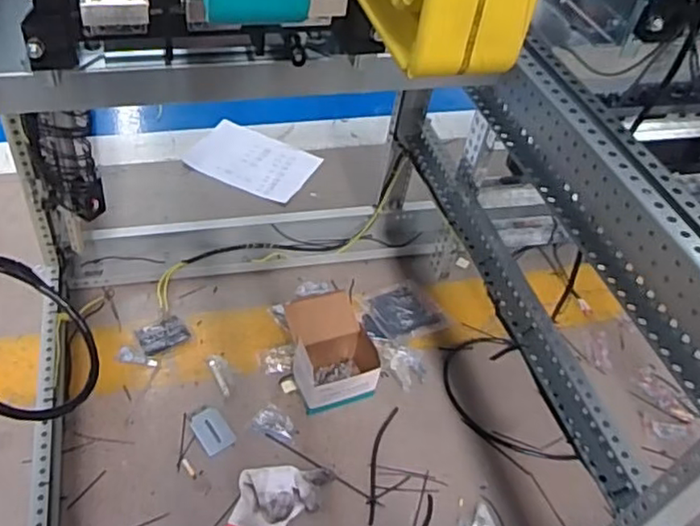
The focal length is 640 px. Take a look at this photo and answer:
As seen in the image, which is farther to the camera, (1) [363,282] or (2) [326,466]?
(1) [363,282]

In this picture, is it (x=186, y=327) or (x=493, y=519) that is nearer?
(x=493, y=519)

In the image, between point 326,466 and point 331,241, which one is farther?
point 331,241

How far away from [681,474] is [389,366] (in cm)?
62.1

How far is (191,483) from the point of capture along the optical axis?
0.996 m

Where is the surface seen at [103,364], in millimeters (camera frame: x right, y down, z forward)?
(-442, 181, 1106)

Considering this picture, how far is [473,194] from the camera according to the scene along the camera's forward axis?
1.087 metres

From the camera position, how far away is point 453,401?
47.12 inches

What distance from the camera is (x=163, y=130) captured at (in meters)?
1.618

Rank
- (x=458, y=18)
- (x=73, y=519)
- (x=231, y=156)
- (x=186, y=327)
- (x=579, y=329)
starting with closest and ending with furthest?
(x=458, y=18)
(x=73, y=519)
(x=186, y=327)
(x=579, y=329)
(x=231, y=156)

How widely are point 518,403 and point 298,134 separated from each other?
35.19 inches

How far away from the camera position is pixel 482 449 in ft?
3.716

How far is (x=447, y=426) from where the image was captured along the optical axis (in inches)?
45.24

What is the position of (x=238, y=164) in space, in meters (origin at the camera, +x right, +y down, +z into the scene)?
(-0.277, -0.243, 1.569)

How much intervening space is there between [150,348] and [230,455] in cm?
25.3

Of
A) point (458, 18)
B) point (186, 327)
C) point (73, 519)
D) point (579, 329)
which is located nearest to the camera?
point (458, 18)

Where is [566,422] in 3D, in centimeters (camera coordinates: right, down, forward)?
(27.9, 20.9, 88.0)

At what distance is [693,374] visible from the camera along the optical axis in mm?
685

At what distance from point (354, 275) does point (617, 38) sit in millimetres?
671

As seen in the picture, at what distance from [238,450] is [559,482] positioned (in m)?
0.529

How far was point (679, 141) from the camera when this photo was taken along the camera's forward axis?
1.181m

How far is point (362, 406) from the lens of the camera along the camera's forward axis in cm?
115.3

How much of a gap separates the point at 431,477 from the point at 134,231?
740mm
